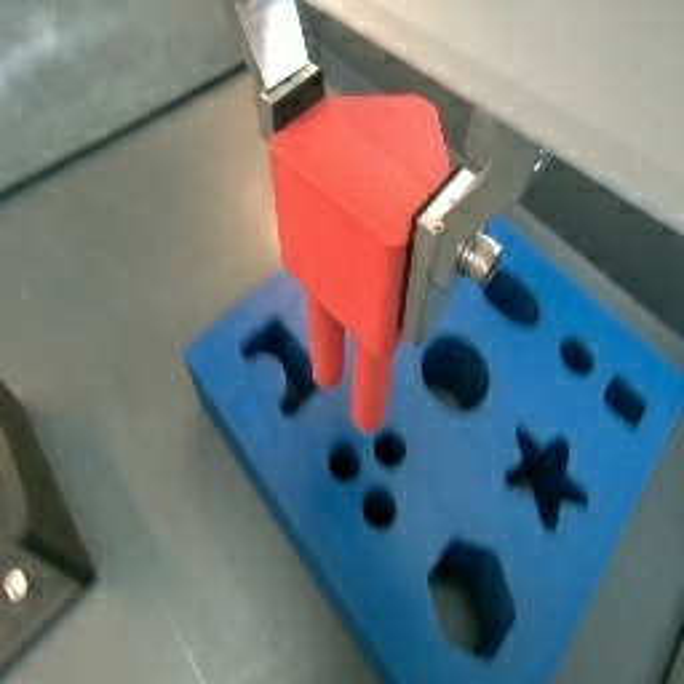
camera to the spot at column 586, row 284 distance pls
36.3 cm

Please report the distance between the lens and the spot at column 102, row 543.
25.5 cm

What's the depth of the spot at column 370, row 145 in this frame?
12.5 cm

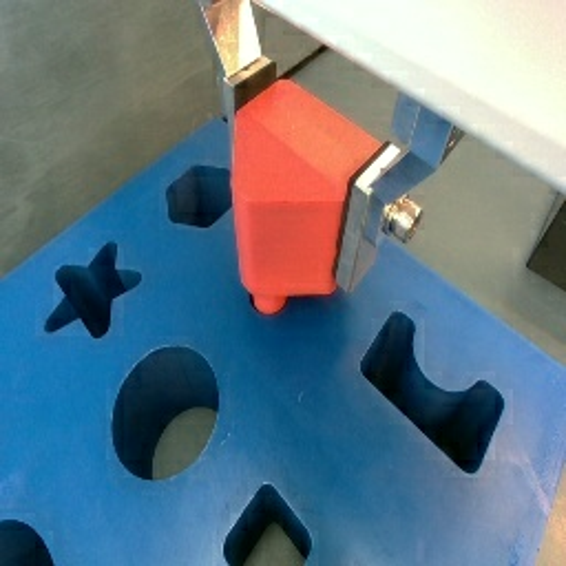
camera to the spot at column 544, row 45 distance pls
6.0 cm

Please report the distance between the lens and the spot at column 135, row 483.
12.7 cm

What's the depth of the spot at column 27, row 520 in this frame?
12.2 cm

